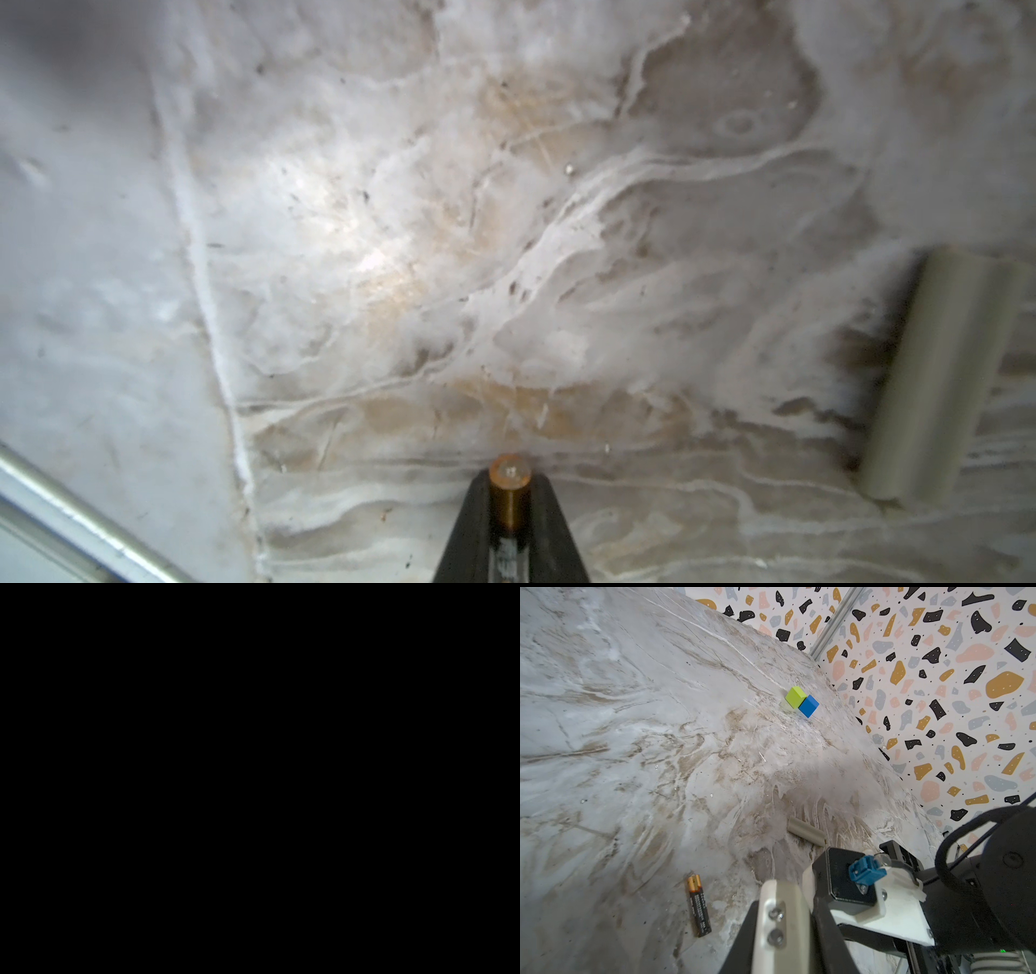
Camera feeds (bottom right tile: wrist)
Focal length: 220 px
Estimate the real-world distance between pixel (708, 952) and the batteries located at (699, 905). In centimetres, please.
3.2
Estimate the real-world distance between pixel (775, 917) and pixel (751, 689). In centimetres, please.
40.3
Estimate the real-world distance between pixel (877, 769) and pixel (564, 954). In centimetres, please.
59.8
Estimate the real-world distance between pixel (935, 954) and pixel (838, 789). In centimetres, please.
26.7
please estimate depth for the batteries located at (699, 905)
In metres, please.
0.168
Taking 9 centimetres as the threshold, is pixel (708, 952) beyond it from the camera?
yes
